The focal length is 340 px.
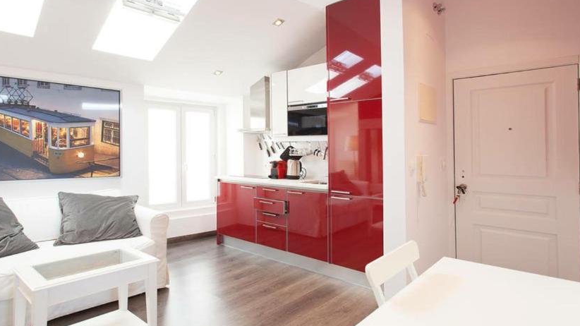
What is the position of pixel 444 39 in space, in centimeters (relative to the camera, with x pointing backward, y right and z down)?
(-319, 142, -115)

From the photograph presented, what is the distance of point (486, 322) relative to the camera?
108 cm

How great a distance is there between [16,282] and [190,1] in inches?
101

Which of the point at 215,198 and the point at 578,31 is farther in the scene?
the point at 215,198

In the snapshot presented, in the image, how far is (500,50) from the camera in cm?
293

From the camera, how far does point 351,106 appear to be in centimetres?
299

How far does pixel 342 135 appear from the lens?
3.07 m

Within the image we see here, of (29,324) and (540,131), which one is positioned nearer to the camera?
(29,324)

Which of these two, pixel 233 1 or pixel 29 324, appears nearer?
pixel 29 324

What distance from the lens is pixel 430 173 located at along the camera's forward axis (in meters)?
2.84

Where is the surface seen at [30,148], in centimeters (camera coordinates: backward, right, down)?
(-314, -255, -14)

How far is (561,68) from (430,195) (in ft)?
4.45

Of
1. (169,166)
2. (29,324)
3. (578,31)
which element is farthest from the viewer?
(169,166)

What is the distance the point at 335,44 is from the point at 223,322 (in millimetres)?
2486

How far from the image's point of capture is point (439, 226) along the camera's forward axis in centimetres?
305

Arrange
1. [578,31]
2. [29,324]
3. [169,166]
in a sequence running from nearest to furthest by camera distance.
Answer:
[29,324] < [578,31] < [169,166]

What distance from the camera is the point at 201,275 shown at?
3282 mm

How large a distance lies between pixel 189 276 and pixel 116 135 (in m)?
1.83

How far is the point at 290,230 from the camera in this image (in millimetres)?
3563

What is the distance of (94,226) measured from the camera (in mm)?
2841

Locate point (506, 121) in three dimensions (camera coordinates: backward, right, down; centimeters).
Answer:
(-293, 180, -35)

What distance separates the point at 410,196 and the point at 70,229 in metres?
2.77

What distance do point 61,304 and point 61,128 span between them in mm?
1848
